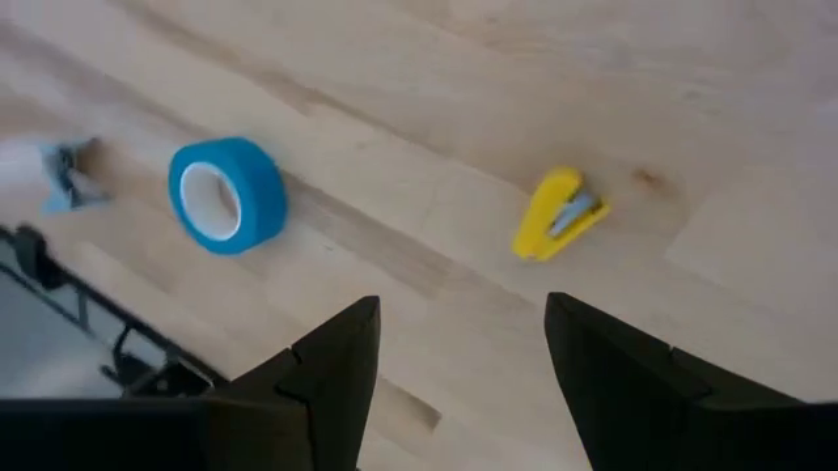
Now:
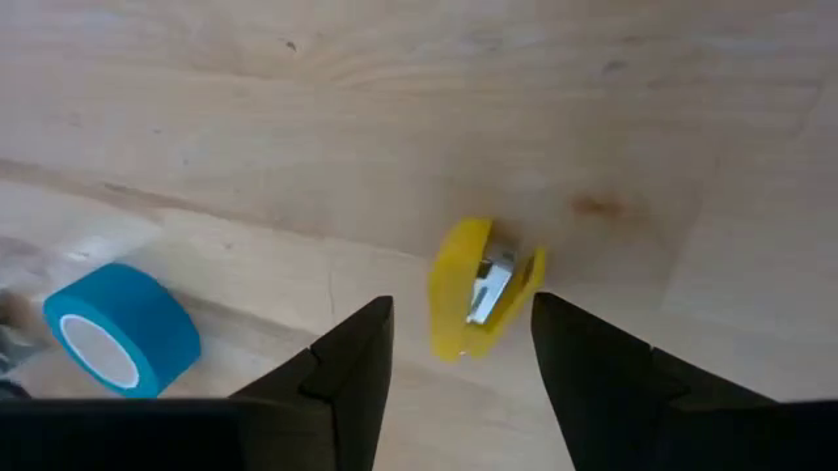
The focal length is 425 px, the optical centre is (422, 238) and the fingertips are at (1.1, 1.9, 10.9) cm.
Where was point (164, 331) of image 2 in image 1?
[268, 201]
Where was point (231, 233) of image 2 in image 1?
[368, 136]
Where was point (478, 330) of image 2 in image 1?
[549, 239]
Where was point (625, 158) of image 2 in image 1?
[676, 152]
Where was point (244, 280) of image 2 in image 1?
[358, 176]
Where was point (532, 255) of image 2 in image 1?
[597, 200]
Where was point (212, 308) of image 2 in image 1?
[314, 193]
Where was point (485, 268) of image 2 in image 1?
[574, 196]
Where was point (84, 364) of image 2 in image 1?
[182, 209]
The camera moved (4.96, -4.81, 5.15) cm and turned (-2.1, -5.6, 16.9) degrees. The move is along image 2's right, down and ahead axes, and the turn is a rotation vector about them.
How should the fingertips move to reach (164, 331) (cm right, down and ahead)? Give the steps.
In image 1: (268, 201)
Lens distortion: small
Without the rotation = (268, 201) rotated by (2.1, 5.6, -16.9) degrees = (307, 226)
Parallax in x = 307 − 164 = 143 px
Pixels from centre = 307 − 422 = -115 px
Depth = (focal length × move right − pixels from centre × move ahead) / parallax = (425 × 4.96 − (-115) × 5.15) / 143 = (2108 − (-592.25)) / 143 = 2700.25 / 143 = 18.9 cm
Right of the camera = (x − centre x) × depth / focal length = (164 − 422) × 18.9 / 425 = -11.5 cm
Down from the camera = (y − centre y) × depth / focal length = (331 − 238) × 18.9 / 425 = 4.1 cm
From the fingertips = (right, down, depth) − fingertips = (-11.5, 4.1, 18.9) − (1.1, 1.9, 10.9) = (-12.6, 2.2, 8.0) cm
Would closing now pinch that exact spot? no
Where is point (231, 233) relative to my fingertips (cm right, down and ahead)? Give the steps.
In image 1: (368, 136)
Lens distortion: small
Without the rotation = (368, 136) rotated by (2.1, 5.6, -16.9) degrees = (379, 135)
Parallax in x = 379 − 231 = 148 px
Pixels from centre = 379 − 422 = -43 px
Depth = (focal length × move right − pixels from centre × move ahead) / parallax = (425 × 4.96 − (-43) × 5.15) / 148 = (2108 − (-221.45)) / 148 = 2329.45 / 148 = 15.7 cm
Right of the camera = (x − centre x) × depth / focal length = (231 − 422) × 15.7 / 425 = -7.1 cm
Down from the camera = (y − centre y) × depth / focal length = (233 − 238) × 15.7 / 425 = -0.2 cm
From the fingertips = (right, down, depth) − fingertips = (-7.1, -0.2, 15.7) − (1.1, 1.9, 10.9) = (-8.2, -2.1, 4.8) cm
Would closing now pinch that exact spot? no
